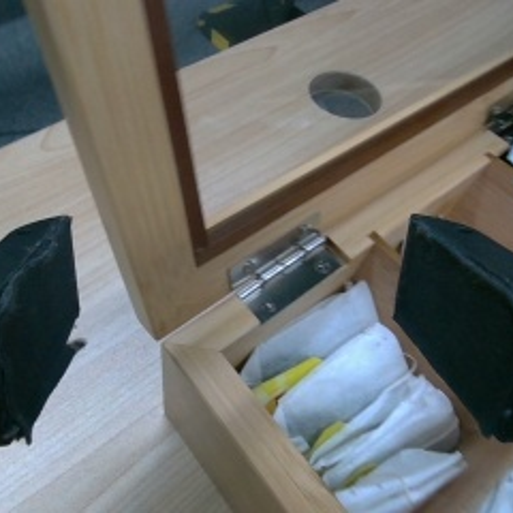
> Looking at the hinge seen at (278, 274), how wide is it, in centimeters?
That'd be about 1.8 centimeters.
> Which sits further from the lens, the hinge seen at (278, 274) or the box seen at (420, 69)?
The box.
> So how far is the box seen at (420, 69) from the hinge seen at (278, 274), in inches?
Estimated: 10.8 inches.
